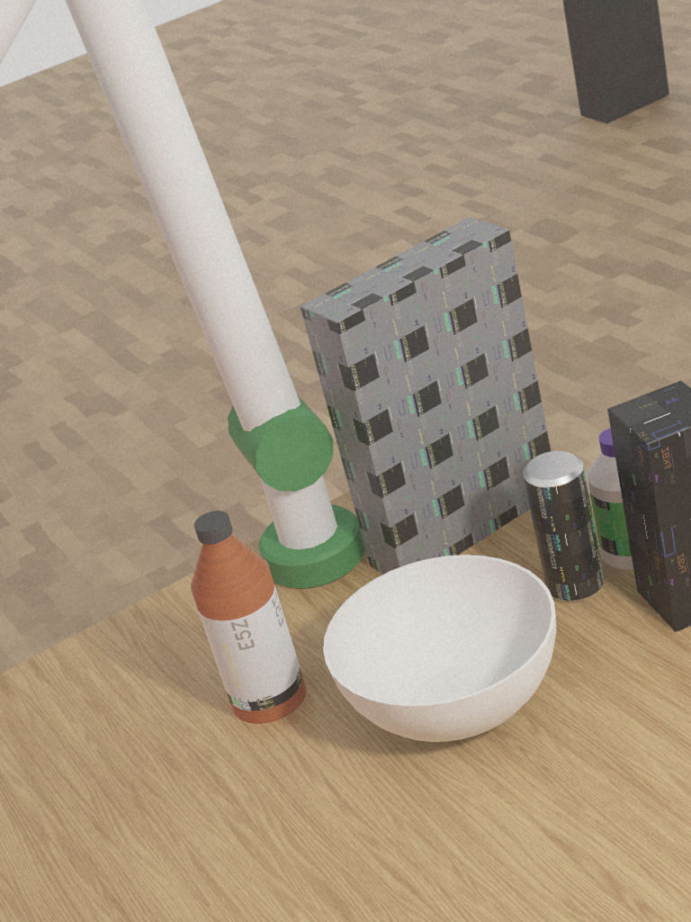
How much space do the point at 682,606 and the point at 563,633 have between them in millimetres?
109

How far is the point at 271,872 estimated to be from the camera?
4.074 ft

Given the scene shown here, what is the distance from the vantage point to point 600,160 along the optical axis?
12.767 ft

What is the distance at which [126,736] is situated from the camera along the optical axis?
142.2 centimetres

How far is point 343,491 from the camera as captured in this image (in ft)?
9.481

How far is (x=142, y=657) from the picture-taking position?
4.976ft

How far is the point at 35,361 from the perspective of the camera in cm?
365.5

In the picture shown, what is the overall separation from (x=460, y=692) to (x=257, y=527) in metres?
1.513

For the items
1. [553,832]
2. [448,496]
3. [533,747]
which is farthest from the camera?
[448,496]

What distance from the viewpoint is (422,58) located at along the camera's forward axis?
4.856m

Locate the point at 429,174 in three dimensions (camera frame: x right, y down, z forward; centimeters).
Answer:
(21.4, -73.0, 406.7)

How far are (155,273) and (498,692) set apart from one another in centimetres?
282.2

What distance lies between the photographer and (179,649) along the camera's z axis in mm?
1514

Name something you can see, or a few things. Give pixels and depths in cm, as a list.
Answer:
- bottle (245, 625): 134.0 cm
- bowl (443, 646): 140.7 cm

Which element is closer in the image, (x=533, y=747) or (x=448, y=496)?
(x=533, y=747)

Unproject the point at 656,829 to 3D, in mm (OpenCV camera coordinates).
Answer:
(232, 275, 1189)

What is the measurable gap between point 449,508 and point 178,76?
403.4 cm

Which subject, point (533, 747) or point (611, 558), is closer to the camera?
point (533, 747)
